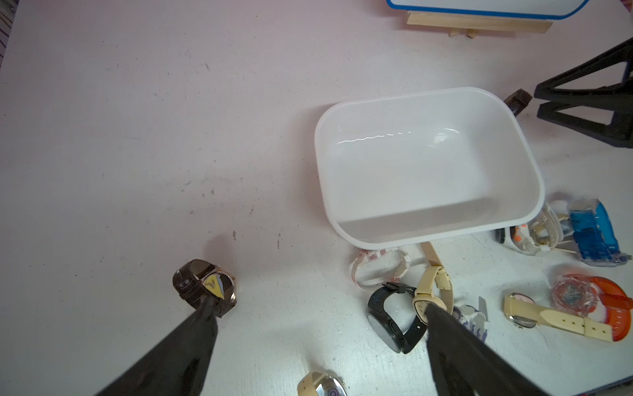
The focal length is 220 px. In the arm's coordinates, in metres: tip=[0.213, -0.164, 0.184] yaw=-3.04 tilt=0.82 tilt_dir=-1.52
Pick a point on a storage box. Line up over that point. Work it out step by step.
Storage box: at (410, 171)
Where the gripper would land: (309, 294)
Error right in the picture ≈ 0.140 m
Error up in the picture ≈ 0.147 m
Picture right, in the arm's axes = (cos(yaw), sin(yaw)) = (cos(-3.04), sin(-3.04)) = (-0.995, -0.101)
Picture up, in the arm's axes = (-sin(yaw), cos(yaw)) = (0.101, -0.995)
Move = error right × picture right + error up × picture up = 0.140 × (-0.995, -0.101) + 0.147 × (0.101, -0.995) = (-0.124, -0.160) m
New position = tip + move = (0.213, -0.164) + (-0.124, -0.160) = (0.089, -0.324) m
Distance to move = √((-0.124)² + (-0.160)²) = 0.202 m
Already lined up (within 0.02 m)? 0.202 ≥ 0.02, so no
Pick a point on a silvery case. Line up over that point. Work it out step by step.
Silvery case: at (517, 101)
Where the gripper would land: (309, 294)
Error right in the picture ≈ 0.276 m
Error up in the picture ≈ 0.222 m
Picture right, in the arm's axes = (cos(yaw), sin(yaw)) = (cos(-3.04), sin(-3.04)) = (-0.995, -0.101)
Picture up, in the arm's axes = (-sin(yaw), cos(yaw)) = (0.101, -0.995)
Move = error right × picture right + error up × picture up = 0.276 × (-0.995, -0.101) + 0.222 × (0.101, -0.995) = (-0.252, -0.249) m
New position = tip + move = (0.213, -0.164) + (-0.252, -0.249) = (-0.039, -0.413) m
Distance to move = √((-0.252)² + (-0.249)²) = 0.354 m
Already lined up (within 0.02 m)? 0.354 ≥ 0.02, so no
